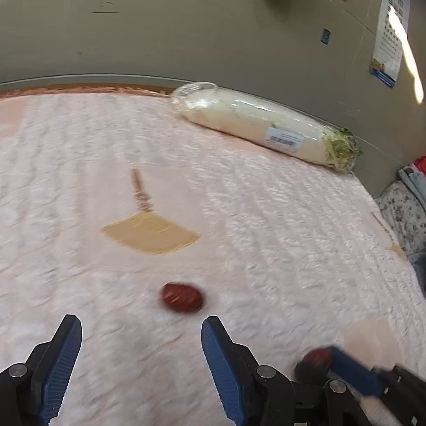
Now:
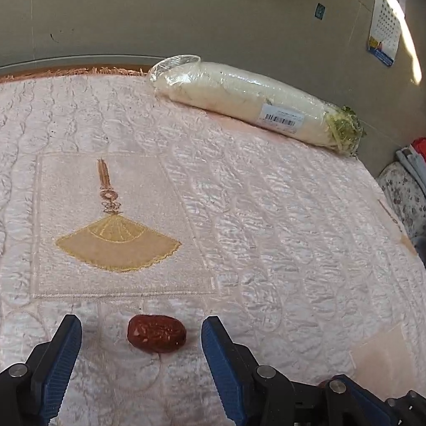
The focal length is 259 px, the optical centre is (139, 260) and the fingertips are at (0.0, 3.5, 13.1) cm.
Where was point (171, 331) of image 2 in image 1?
[194, 294]
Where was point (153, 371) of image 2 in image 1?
[180, 326]
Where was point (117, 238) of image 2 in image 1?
[150, 229]
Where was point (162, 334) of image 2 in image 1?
[187, 296]
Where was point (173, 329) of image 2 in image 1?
[195, 293]
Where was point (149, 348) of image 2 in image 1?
[177, 307]
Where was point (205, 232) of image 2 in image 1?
[218, 229]
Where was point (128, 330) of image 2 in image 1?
[160, 293]
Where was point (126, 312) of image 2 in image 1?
[159, 282]
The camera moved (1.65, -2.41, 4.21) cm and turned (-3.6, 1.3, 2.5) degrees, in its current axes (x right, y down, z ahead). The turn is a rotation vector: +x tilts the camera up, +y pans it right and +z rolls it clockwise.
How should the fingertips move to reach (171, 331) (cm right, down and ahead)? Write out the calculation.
In image 1: (194, 294)
Lens distortion: small
Without the rotation = (194, 294) rotated by (3.6, -1.3, -2.5) degrees = (189, 275)
Shift in y = 275 − 331 = -56 px
Pixels from centre = 275 − 260 = 15 px
Depth = (focal length × move down − pixels from centre × move ahead) / shift = (259 × (-2.41) − 15 × 4.21) / (-56) = (-624.19 − 63.15) / (-56) = -687.34 / (-56) = 12.3 cm
Right of the camera = (x − centre x) × depth / focal length = (171 − 139) × 12.3 / 259 = 1.5 cm
Down from the camera = (y − centre y) × depth / focal length = (331 − 260) × 12.3 / 259 = 3.4 cm
Offset = (right, down, depth) − fingertips = (1.5, 3.4, 12.3) − (0.0, 3.5, 13.1) = (1.5, -0.1, -0.8) cm
Between the fingers? yes
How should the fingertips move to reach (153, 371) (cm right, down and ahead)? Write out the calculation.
In image 1: (180, 326)
Lens distortion: small
Without the rotation = (180, 326) rotated by (3.6, -1.3, -2.5) degrees = (176, 307)
Shift in y = 307 − 371 = -64 px
Pixels from centre = 307 − 260 = 47 px
Depth = (focal length × move down − pixels from centre × move ahead) / shift = (259 × (-2.41) − 47 × 4.21) / (-64) = (-624.19 − 197.87) / (-64) = -822.06 / (-64) = 12.8 cm
Right of the camera ≈ 0.7 cm
Down from the camera ≈ 5.9 cm
Offset = (right, down, depth) − fingertips = (0.7, 5.9, 12.8) − (0.0, 3.5, 13.1) = (0.7, 2.4, -0.3) cm
Between the fingers? no
